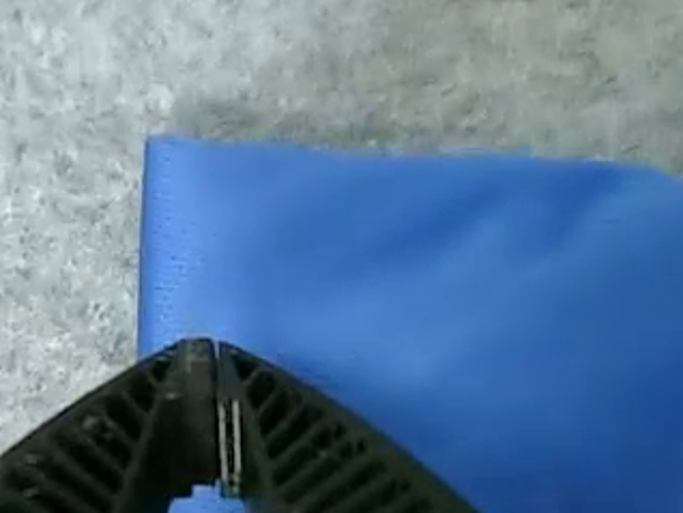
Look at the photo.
Question: Which is closer to the camera if you compare the surface at (162,123) and the surface at (177,438)?
Answer: The surface at (177,438).

Question: Does the surface at (464,303) appear closer to the camera than the surface at (104,389) in this picture? True or false?
Answer: False.

Question: distance camera the surface at (190,108)
Answer: 0.154 metres.

Question: What's the distance between the surface at (177,438) and the surface at (190,108)?
Answer: 0.057 metres.

Question: distance between the surface at (162,123) and the surface at (464,303)?
Answer: 0.055 metres.

Question: The surface at (424,31) is less than 0.07 metres from camera, true? True or false?
Answer: False.

Question: Estimate the distance between the camera and the surface at (385,99).
Answer: 0.158 metres.

